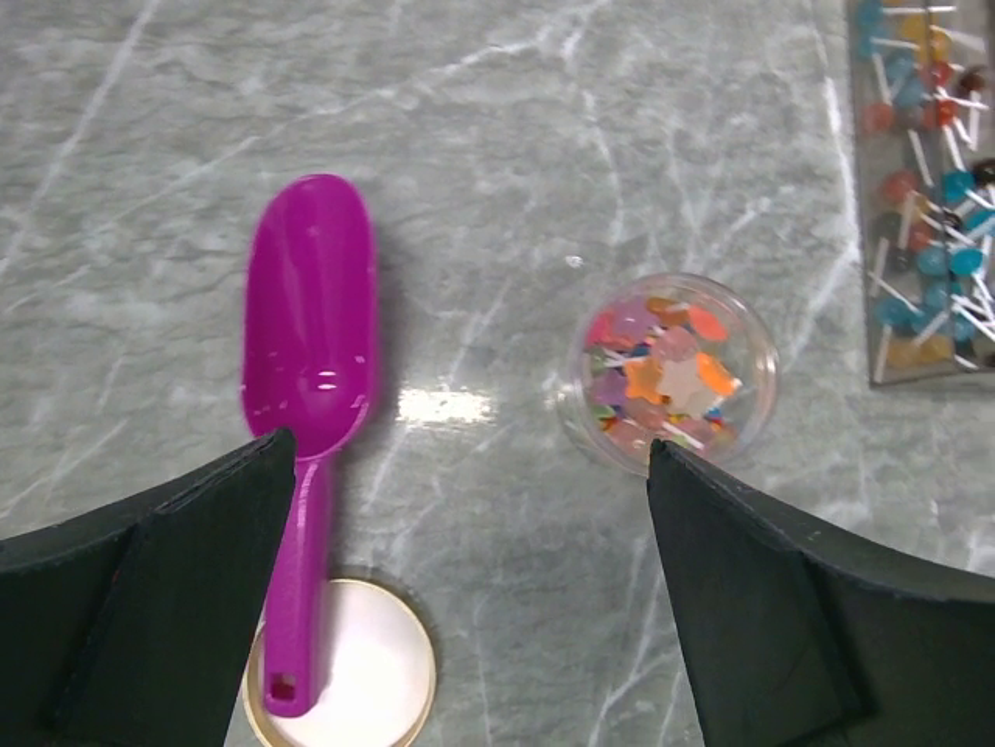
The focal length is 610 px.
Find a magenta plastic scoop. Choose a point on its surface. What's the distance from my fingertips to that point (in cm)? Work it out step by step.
Where the fingertips would meet: at (471, 450), depth ≈ 14.9 cm
Magenta plastic scoop: at (308, 364), depth ≈ 27.6 cm
Forward = object depth − fingertip depth = 27.6 − 14.9 = 12.7 cm
Right of the fingertips ≈ -7.9 cm
Down from the fingertips ≈ -2.3 cm
Straight-line distance = √(forward² + right² + down²) = √(12.7² + (-7.9)² + (-2.3)²) = 15.1 cm
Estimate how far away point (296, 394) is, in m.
0.273
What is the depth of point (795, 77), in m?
0.323
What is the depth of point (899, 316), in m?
0.297
